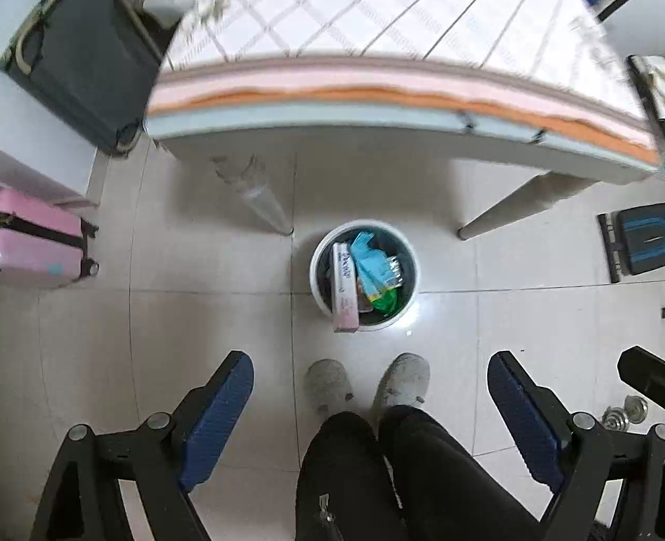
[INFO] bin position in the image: (317,275)
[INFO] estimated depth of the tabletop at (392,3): 0.27 m
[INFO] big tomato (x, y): no big tomato visible
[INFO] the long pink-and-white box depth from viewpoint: 0.66 m
